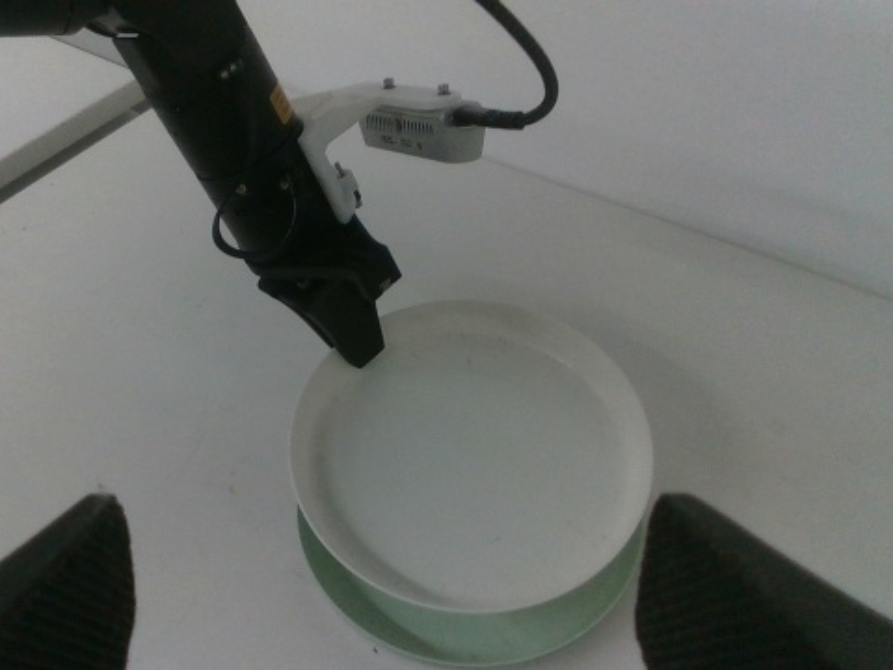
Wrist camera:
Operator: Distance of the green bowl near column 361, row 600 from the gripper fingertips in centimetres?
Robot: 34.2
